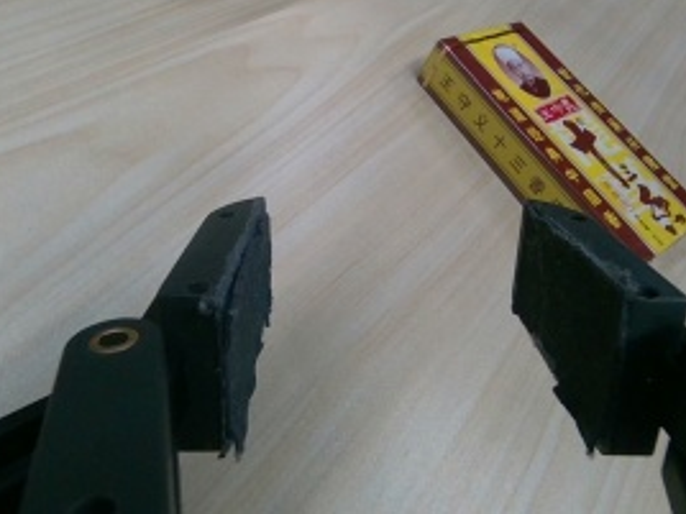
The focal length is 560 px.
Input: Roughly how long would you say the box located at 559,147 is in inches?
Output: 4.6
